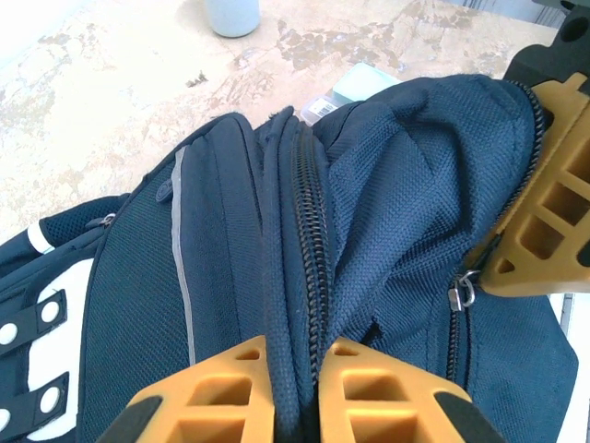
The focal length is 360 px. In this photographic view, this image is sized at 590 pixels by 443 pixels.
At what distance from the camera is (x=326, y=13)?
0.547 meters

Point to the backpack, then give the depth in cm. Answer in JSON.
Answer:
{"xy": [397, 212], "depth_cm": 10.0}

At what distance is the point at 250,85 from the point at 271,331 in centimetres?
45.5

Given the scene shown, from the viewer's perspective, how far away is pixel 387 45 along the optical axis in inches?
20.06

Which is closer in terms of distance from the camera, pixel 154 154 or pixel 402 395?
pixel 402 395

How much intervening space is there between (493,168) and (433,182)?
0.016 m

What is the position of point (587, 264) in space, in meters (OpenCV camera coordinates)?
(0.074, 0.011, 0.090)

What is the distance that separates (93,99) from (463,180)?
1.646 feet

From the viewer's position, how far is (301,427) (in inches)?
2.53

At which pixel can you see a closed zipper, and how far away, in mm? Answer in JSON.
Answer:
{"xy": [314, 250], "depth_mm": 83}

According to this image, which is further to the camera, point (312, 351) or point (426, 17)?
point (426, 17)

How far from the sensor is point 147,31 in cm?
53.6

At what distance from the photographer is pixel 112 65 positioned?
0.500 metres

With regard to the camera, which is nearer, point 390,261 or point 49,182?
point 390,261

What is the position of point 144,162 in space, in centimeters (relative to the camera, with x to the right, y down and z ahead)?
(-17.1, -6.8, 41.7)

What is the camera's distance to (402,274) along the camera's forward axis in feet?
0.384

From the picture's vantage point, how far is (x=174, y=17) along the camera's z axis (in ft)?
1.807

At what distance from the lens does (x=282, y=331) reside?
0.071m
